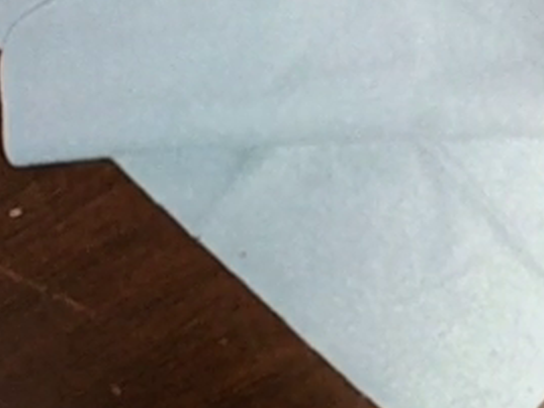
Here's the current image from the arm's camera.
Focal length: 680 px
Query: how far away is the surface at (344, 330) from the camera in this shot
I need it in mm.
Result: 116 millimeters.
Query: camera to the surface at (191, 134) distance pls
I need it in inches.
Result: 4.4 inches.
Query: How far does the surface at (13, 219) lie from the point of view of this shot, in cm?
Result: 11.0 centimeters.
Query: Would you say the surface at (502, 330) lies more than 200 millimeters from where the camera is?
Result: No.
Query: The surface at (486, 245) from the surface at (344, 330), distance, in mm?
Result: 29 millimeters.
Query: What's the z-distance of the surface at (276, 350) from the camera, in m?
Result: 0.115 meters.
